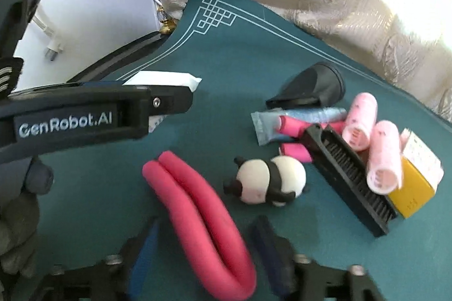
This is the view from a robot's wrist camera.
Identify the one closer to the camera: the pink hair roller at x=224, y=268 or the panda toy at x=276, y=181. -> pink hair roller
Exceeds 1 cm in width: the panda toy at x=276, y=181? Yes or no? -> yes
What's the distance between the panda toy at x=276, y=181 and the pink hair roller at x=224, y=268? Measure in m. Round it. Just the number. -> 0.06
